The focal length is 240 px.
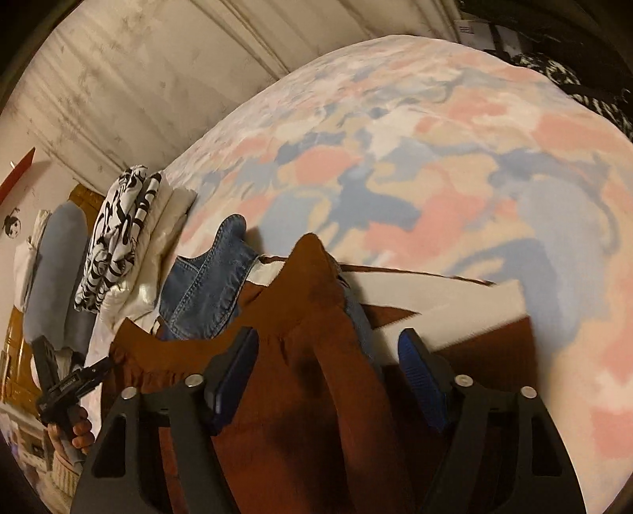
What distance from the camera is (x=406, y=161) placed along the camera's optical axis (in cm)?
26.0

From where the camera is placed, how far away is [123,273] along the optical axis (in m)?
0.365

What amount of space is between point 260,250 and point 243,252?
2.0cm

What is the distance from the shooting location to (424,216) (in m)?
0.214

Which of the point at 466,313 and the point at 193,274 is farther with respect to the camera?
the point at 193,274

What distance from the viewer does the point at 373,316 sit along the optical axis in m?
0.182

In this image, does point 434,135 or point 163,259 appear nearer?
point 434,135

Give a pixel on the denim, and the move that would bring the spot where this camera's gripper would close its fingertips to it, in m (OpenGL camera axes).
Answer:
(209, 285), offset (-0.145, 0.011, -0.149)

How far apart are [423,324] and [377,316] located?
0.121 feet

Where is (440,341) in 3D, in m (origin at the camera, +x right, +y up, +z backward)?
(0.078, -0.052, -0.145)

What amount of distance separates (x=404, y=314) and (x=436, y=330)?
0.029 meters

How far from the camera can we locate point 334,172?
0.303 metres

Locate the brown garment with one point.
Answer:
(300, 316)

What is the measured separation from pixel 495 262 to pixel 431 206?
0.084 metres

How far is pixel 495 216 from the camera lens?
0.180 m

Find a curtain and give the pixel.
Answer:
(138,79)

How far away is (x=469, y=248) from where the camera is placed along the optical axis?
18.0 cm

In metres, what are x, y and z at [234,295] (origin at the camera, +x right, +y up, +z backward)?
(-0.099, -0.034, -0.253)

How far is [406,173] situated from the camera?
0.251 m

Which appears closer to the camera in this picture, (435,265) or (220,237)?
(435,265)
